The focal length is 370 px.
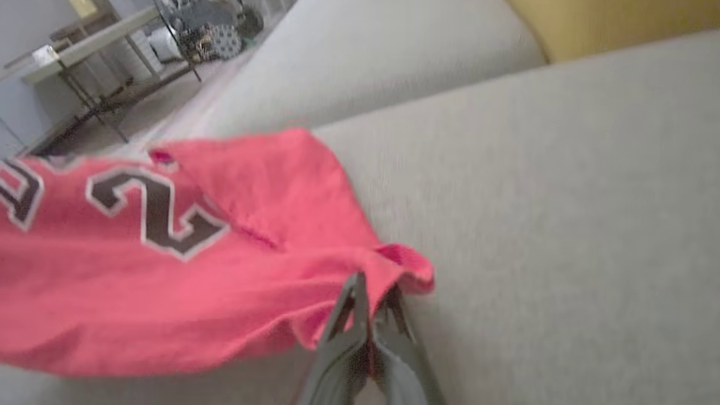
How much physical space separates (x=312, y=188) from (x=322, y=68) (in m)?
0.431

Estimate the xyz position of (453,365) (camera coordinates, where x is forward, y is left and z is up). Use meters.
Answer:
(0.161, -0.043, -0.075)

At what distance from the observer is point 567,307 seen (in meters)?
0.166

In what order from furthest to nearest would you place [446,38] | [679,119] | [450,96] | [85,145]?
[85,145] > [446,38] > [450,96] > [679,119]

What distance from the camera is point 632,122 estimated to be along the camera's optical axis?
0.839 ft

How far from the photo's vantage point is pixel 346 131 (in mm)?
392

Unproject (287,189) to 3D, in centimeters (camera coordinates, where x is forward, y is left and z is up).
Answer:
(26.4, 5.0, 0.8)

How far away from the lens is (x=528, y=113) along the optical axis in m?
0.305

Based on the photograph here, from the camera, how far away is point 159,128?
2023 mm

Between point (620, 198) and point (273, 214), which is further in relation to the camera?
point (273, 214)

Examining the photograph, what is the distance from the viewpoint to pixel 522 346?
0.158m

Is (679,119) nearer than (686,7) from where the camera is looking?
Yes

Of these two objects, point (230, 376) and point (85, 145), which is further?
point (85, 145)

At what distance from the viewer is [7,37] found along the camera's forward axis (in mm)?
2393

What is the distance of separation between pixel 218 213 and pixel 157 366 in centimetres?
11.9

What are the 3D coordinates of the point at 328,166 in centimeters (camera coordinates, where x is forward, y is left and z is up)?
(28.3, 2.3, 2.6)

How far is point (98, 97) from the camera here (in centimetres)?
258.7

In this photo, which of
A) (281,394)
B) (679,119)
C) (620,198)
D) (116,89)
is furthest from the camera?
(116,89)

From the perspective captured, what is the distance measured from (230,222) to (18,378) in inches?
8.15

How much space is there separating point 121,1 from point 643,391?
14.022 feet

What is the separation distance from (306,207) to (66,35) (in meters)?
3.017

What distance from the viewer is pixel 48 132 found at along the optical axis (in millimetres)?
2151

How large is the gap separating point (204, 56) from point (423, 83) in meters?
2.687
